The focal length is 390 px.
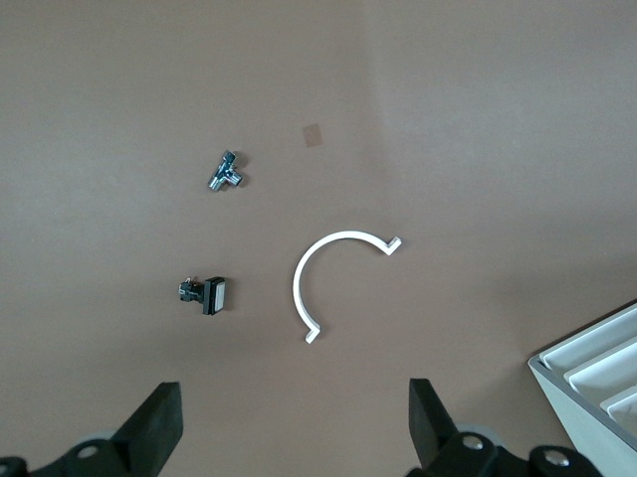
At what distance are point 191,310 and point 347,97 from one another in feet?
1.258

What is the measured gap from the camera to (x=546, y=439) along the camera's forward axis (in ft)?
1.929

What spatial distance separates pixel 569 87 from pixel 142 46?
0.598 metres

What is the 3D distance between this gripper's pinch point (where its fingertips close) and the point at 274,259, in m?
0.406

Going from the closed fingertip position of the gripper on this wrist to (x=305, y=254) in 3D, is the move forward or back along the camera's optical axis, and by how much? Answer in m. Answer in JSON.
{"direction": "forward", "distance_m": 0.381}

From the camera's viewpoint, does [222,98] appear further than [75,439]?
No

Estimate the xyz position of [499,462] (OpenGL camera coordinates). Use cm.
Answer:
(4.6, -5.7, -9.9)

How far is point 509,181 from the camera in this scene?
54.6 cm

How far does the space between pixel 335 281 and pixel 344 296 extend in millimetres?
26

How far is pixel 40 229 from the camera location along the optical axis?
56.5 cm

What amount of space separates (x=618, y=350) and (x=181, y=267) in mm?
599

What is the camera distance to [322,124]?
0.542 metres

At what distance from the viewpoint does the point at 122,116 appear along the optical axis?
54.5 centimetres

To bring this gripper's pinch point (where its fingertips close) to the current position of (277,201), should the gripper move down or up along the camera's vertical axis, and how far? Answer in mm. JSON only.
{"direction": "up", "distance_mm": 122}

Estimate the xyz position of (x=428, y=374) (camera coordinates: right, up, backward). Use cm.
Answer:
(16.1, -19.8, -58.0)

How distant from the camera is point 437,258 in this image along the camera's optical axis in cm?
56.0

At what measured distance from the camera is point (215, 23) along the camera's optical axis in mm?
529

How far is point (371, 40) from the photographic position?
0.528m

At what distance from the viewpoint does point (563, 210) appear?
54.9 cm

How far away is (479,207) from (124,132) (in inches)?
20.40

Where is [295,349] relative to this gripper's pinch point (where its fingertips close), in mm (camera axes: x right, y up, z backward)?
(-29, -98, -415)

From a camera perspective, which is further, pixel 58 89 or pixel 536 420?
pixel 536 420

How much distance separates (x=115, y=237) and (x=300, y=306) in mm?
290

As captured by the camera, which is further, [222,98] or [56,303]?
[56,303]

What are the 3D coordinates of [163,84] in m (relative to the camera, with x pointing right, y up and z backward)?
(-0.222, 0.223, -0.540)
